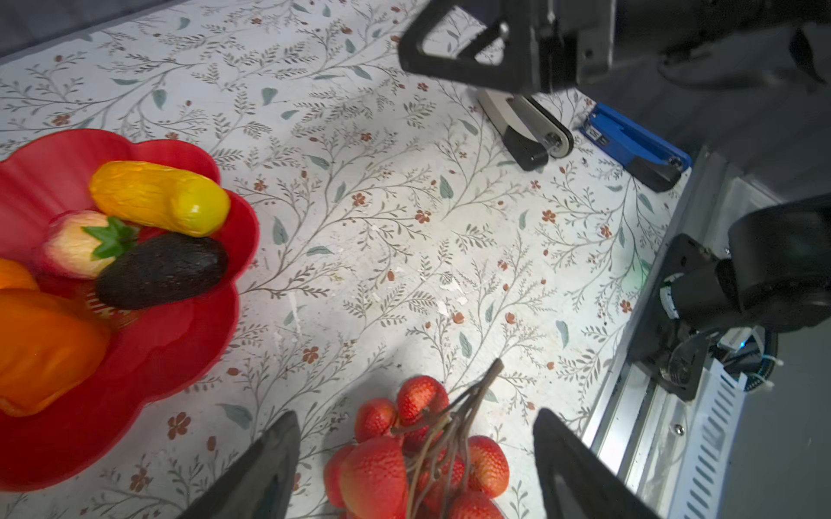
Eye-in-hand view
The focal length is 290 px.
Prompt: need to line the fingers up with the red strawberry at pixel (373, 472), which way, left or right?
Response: Relative to the gripper, the red strawberry at pixel (373, 472) is on the left.

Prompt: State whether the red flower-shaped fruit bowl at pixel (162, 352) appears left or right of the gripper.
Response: The side of the gripper that the red flower-shaped fruit bowl at pixel (162, 352) is on is the left.

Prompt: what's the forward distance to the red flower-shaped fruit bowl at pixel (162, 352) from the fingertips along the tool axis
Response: The forward distance from the fingertips along the gripper's pointing direction to the red flower-shaped fruit bowl at pixel (162, 352) is 0.123 m.

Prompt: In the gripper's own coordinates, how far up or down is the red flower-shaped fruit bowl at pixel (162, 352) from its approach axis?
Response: The up/down move of the end effector in its own frame that lines it up with the red flower-shaped fruit bowl at pixel (162, 352) is 0.083 m down.

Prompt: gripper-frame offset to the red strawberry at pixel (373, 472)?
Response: The fingertips will meet the red strawberry at pixel (373, 472) after a gripper-frame move of 0.022 m left, 0.080 m down and 0.032 m forward.

